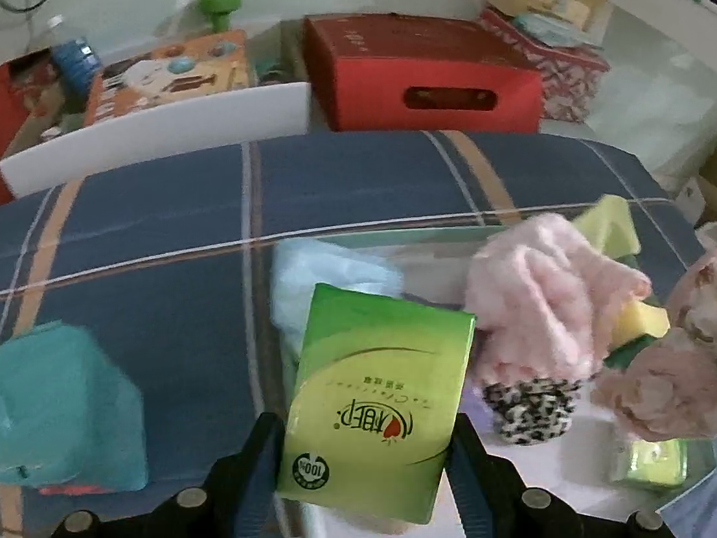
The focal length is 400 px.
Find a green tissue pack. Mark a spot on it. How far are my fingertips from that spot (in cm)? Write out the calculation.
Where the fingertips would meet: at (357, 420), depth ≈ 13.1 cm
Green tissue pack: at (382, 367), depth ≈ 10.7 cm
Ahead = object depth - fingertip depth = 10.7 - 13.1 = -2.4 cm
Right of the fingertips ≈ 0.7 cm
Down from the fingertips ≈ -2.1 cm
Total distance = √(ahead² + right² + down²) = √((-2.4)² + 0.7² + (-2.1)²) = 3.3 cm
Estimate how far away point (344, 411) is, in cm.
10.6
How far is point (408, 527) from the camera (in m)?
0.201
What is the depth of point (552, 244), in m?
0.243
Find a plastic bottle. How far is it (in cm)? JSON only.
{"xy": [72, 54], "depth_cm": 41.4}
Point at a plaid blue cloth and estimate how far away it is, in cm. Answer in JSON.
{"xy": [151, 256], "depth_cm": 29.0}
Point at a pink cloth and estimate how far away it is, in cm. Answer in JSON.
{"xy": [547, 300], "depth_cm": 21.7}
